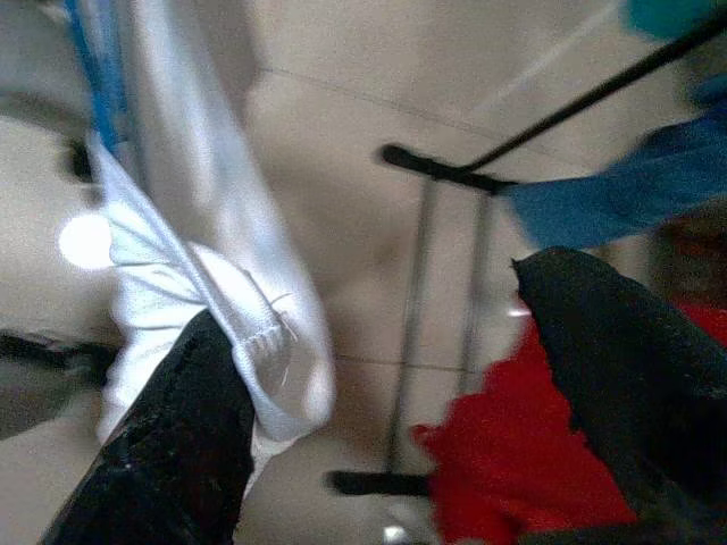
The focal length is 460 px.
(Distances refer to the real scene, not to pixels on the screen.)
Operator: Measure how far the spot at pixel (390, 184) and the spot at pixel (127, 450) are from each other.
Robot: roughly 933 millimeters
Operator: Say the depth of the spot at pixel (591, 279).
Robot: roughly 83 millimeters
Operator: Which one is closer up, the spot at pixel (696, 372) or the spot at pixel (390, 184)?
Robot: the spot at pixel (696, 372)
